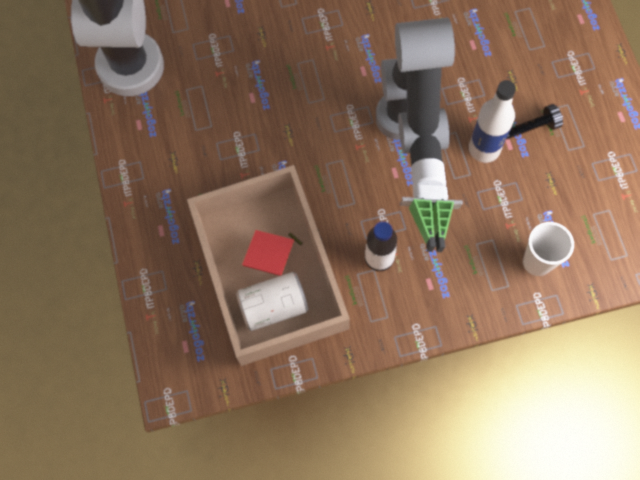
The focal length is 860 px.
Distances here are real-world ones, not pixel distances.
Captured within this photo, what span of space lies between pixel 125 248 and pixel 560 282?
79.1cm

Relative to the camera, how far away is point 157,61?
1670 mm

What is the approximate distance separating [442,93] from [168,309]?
0.665m

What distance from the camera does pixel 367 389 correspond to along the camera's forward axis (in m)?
2.157

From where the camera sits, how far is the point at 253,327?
1480mm

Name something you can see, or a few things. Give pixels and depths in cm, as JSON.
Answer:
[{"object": "bolt", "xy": [547, 119], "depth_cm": 161.5}, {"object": "bottle", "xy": [381, 247], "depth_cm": 144.7}]

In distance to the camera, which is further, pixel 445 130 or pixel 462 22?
pixel 462 22

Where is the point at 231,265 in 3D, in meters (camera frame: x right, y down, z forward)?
(-0.161, 0.046, 1.566)

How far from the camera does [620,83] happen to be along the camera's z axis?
5.480ft

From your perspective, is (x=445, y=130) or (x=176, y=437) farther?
(x=176, y=437)

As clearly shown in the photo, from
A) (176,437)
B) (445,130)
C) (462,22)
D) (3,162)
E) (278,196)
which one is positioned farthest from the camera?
(3,162)

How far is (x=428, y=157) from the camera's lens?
4.692ft

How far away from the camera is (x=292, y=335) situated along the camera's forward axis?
1448 mm

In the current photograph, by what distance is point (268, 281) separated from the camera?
1.493 m

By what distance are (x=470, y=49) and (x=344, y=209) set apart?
1.377ft

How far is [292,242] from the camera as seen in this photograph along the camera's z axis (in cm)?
152.4

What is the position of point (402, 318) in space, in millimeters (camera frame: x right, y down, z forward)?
(146, 139, 1529)

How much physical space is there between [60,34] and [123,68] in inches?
39.14
